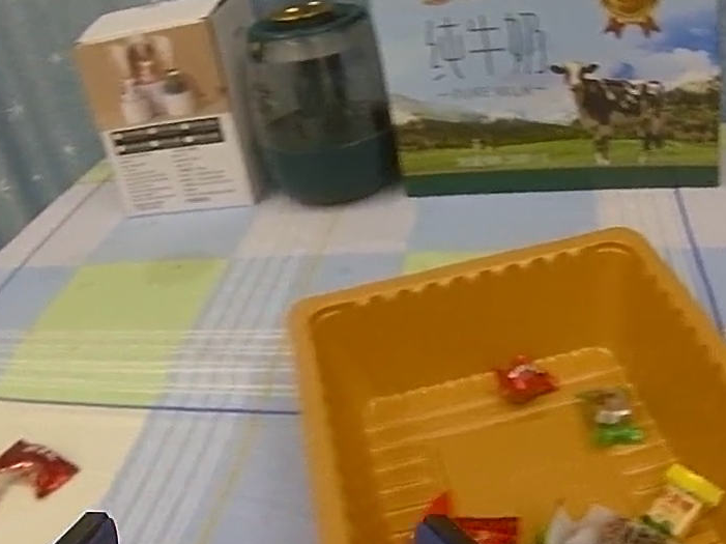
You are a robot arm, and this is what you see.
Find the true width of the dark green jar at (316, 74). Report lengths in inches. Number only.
4.5
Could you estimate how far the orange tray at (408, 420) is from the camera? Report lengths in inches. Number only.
17.4
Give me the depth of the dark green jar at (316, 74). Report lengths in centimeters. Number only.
61.2
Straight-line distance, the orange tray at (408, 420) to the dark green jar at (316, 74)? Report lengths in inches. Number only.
12.5
